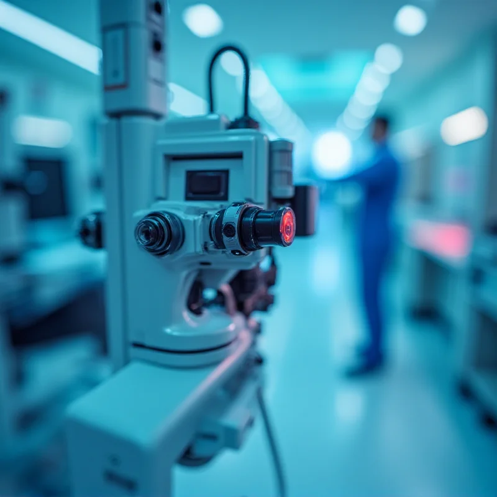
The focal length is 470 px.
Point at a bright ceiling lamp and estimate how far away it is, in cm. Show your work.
Position in the image: (41, 132)
Edges: (12, 128), (72, 135)
Span in pixels = √((72 - 12)² + (135 - 128)²) = 60 px
Physical span ≈ 39.4 cm
Depth = focal length · physical span / span in pixels = 470 · 39.4 / 60 = 308.6 cm
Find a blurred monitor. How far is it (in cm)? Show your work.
Position in the image: (46, 187)
Edges: (43, 157), (49, 218)
Span in pixels = √((49 - 43)² + (218 - 157)²) = 61 px
Physical span ≈ 32.5 cm
Depth = focal length · physical span / span in pixels = 470 · 32.5 / 61 = 250.4 cm
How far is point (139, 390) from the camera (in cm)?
90.7
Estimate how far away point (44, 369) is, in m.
2.09
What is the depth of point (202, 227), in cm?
92.7
